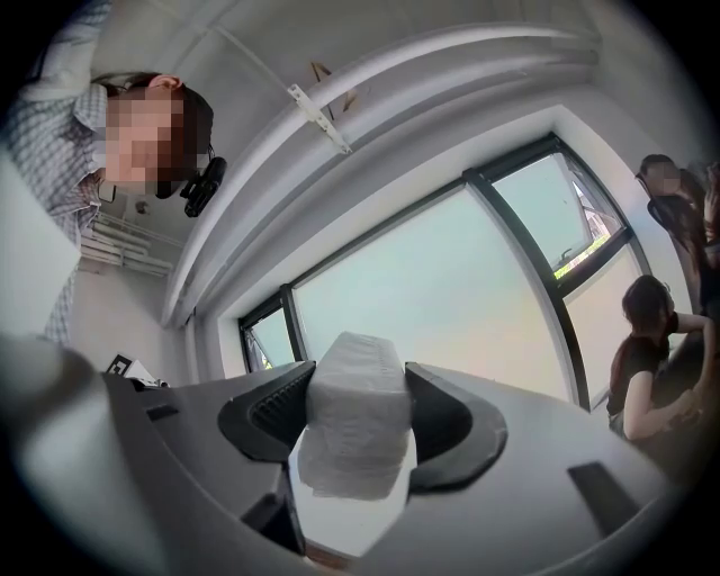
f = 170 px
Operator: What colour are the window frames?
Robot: The window frames are black.
Operator: Figure out the depth difference between the spot at pixel (296, 294) and the closer spot at pixel (372, 146)
Answer in cm. Tell me briefly.
Robot: 65.3 cm more distance.
Operator: Of the spot at pixel (491, 199) and the spot at pixel (276, 262), which lies nearer to the camera? Tell me briefly.
Robot: The spot at pixel (491, 199) is closer to the camera.
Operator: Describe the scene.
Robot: A gripper with dark jaws is around a pale, wrapped block-shaped object in a white-walled room. Behind it are large windows with pale panes and thick pipes running overhead. A person in a checked shirt is on the left, and other people in dark clothes are on the right.
Operator: In this picture, how far from the camera is the packet at (352, 425), in cm? Tell me briefly.
Robot: I'd estimate 6.8 cm.
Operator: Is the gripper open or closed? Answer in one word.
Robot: Open
